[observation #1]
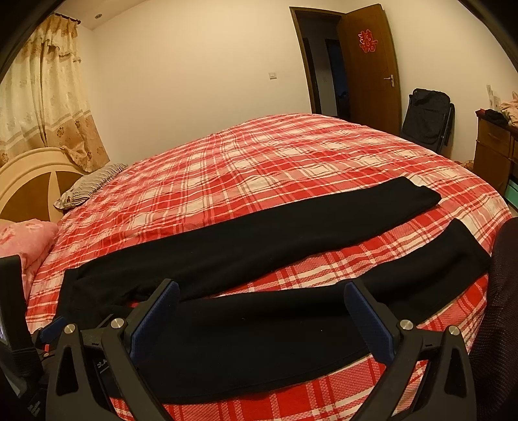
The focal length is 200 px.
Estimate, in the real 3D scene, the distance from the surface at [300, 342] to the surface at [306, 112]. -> Best guess: 259.9 centimetres.
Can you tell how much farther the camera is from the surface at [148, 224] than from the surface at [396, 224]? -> That's about 16.7 centimetres.
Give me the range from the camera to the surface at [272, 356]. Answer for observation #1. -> 17.2 centimetres.
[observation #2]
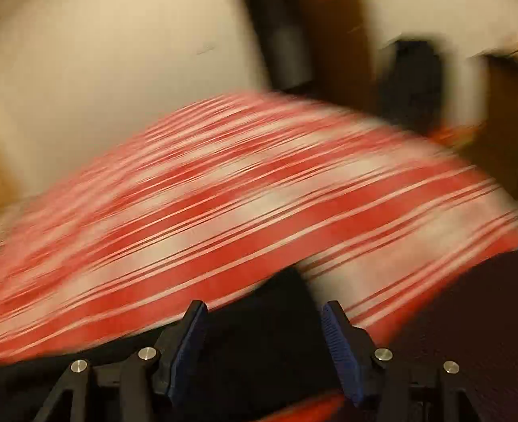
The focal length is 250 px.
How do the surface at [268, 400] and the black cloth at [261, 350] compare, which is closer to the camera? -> That would be the surface at [268, 400].
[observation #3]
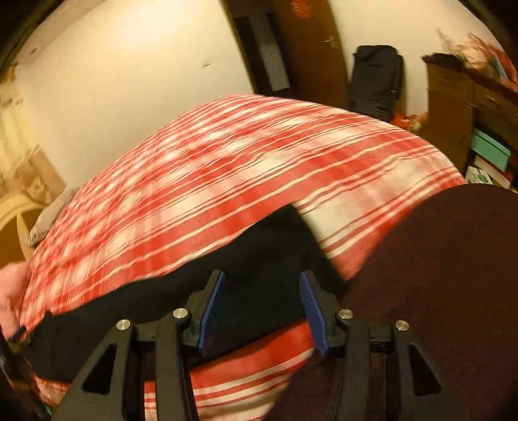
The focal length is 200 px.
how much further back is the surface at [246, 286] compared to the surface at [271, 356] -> 4.6 centimetres behind.
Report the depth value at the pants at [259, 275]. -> It's 20.5 centimetres away.
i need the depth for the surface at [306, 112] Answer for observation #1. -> Roughly 220.4 centimetres from the viewpoint.
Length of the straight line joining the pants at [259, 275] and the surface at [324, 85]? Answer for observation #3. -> Just about 269.9 centimetres.
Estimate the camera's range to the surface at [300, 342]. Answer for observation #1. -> Approximately 17.9 centimetres.
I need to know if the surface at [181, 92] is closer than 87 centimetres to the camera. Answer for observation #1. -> no
